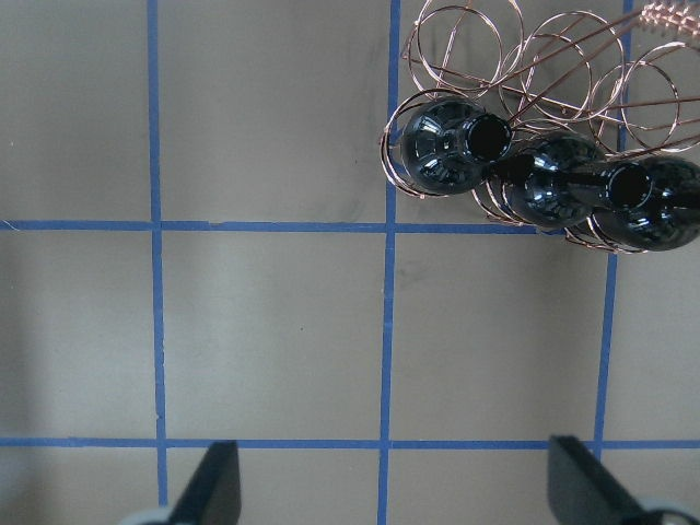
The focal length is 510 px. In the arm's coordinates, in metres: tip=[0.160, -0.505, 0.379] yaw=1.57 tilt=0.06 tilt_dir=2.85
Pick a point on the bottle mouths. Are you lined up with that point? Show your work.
Bottle mouths: at (486, 137)
Where the gripper would land: (358, 296)
Gap right in the image ≈ 0.065 m
Gap up in the image ≈ 0.118 m
Image right, in the arm's axes = (cos(yaw), sin(yaw)) = (cos(1.57), sin(1.57)) = (0.001, 1.000)
Image up, in the arm's axes = (-sin(yaw), cos(yaw)) = (-1.000, 0.001)
Move = gap right × image right + gap up × image up = 0.065 × (0.001, 1.000) + 0.118 × (-1.000, 0.001) = (-0.118, 0.065) m
Target = tip + move = (0.160, -0.505) + (-0.118, 0.065) = (0.042, -0.440) m
Length of the move = √((-0.118)² + 0.065²) = 0.135 m
Lined up (within 0.02 m)? 0.135 ≥ 0.02, so no
